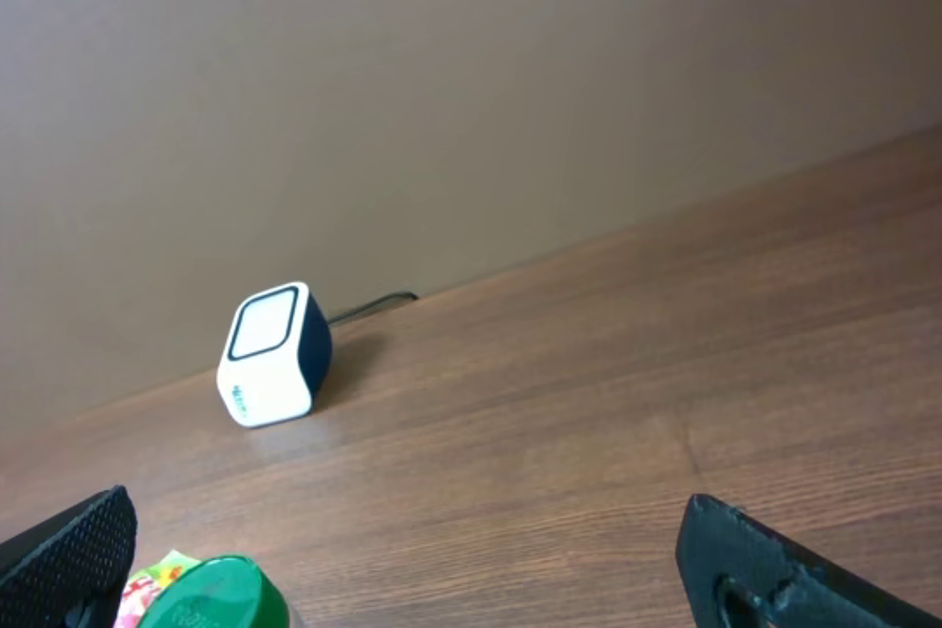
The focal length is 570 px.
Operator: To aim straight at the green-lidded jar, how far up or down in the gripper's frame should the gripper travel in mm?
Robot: 137 millimeters down
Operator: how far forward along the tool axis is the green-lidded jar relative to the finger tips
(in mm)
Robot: around 94 millimeters
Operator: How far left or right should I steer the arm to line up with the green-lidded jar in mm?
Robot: 78 millimeters to the left
